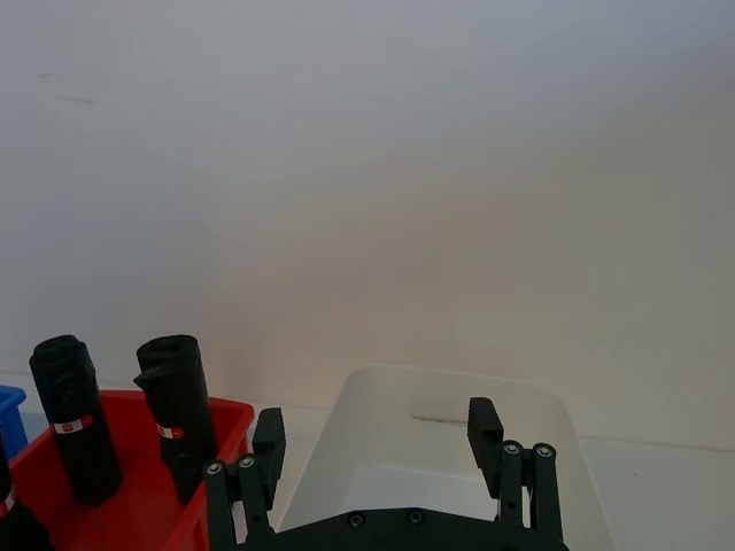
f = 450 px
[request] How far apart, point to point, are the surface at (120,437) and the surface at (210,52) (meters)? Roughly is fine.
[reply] around 0.41 meters
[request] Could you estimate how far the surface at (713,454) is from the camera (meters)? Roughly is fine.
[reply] around 0.49 meters
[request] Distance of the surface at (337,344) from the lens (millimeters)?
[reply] around 521 millimeters
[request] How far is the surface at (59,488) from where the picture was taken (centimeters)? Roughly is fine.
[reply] around 41 centimeters
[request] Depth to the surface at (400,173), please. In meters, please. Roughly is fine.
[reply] around 0.44 meters
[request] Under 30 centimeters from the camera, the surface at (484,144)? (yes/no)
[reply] no
